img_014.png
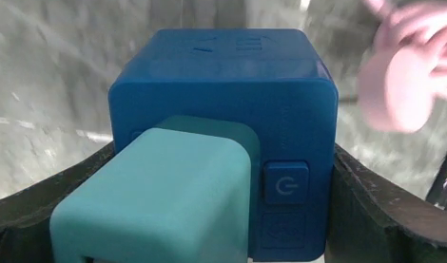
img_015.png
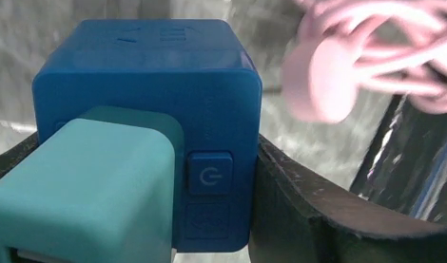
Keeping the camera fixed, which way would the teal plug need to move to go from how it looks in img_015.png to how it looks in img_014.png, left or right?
right
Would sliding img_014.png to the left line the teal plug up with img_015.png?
yes
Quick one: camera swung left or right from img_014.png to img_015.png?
right
